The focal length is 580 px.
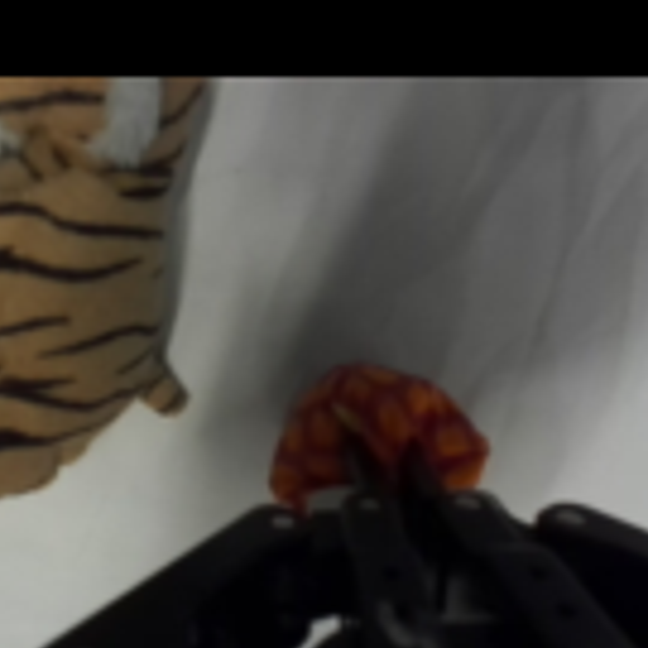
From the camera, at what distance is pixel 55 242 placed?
12.6 cm

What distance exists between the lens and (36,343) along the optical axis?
0.422 feet

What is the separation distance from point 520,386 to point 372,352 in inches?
2.13

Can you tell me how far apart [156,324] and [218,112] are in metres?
0.07

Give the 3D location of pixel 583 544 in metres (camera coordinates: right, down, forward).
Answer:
(0.047, 0.040, 0.106)

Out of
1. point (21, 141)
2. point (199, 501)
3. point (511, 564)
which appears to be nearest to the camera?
point (511, 564)

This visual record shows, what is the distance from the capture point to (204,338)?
19.1cm

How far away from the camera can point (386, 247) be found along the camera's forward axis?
0.620 feet

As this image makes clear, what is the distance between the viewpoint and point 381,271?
7.51 inches

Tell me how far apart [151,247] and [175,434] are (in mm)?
77

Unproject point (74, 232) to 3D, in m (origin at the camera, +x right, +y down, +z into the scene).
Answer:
(-0.056, -0.020, 0.128)

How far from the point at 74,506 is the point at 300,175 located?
14.2 cm

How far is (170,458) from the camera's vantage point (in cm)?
20.1

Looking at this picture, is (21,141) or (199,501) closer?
(21,141)

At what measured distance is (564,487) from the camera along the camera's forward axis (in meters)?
0.22

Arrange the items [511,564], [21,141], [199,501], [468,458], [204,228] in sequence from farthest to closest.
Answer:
1. [199,501]
2. [204,228]
3. [468,458]
4. [21,141]
5. [511,564]

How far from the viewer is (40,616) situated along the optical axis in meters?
0.21

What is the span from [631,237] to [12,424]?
189 mm

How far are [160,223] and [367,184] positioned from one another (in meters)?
0.07

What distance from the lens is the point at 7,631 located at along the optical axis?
0.702 feet

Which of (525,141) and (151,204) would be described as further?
(525,141)

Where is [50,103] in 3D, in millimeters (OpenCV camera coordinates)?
(-57, -46, 123)

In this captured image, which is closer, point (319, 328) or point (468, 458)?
point (468, 458)
